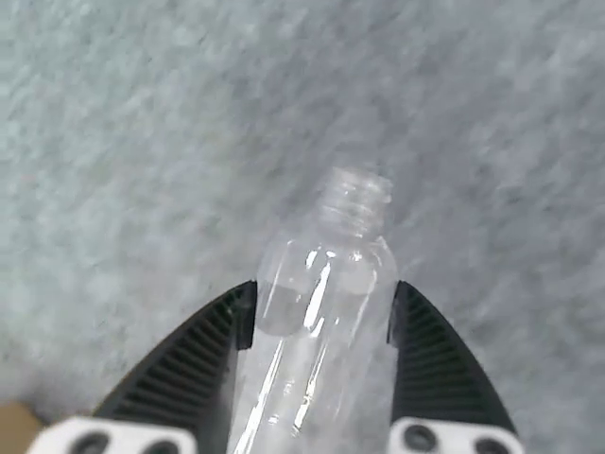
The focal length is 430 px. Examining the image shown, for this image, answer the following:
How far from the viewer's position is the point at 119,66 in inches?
7.10

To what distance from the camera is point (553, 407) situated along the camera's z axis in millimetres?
143

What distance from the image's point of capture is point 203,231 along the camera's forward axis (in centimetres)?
17.6

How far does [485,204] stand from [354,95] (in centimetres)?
5.9

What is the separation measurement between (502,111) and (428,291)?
6.5cm

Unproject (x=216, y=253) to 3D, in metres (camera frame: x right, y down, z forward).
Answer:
(-0.039, 0.011, 0.176)

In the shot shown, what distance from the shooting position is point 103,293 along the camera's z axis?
195mm

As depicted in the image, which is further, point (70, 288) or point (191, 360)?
point (70, 288)

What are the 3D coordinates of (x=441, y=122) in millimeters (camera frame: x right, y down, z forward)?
(44, -35, 143)

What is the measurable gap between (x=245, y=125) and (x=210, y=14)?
0.147 feet

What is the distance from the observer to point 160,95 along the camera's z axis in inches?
6.93

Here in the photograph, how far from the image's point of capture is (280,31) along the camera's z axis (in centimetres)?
15.7

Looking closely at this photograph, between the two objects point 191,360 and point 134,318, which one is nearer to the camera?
point 191,360

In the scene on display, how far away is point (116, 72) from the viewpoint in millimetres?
181

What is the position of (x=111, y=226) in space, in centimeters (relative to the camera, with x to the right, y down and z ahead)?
(-8.9, -0.1, 19.0)

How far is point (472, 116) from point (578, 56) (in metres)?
0.034

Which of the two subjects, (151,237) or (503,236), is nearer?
(503,236)

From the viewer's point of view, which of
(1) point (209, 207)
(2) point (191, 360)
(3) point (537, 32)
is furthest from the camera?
(1) point (209, 207)

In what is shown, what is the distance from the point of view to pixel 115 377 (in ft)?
0.650

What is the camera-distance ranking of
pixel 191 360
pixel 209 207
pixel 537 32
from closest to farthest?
pixel 191 360 < pixel 537 32 < pixel 209 207

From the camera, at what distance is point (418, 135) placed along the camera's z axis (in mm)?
146

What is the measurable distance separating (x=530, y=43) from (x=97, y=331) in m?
0.208

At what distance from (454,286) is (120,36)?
166 mm
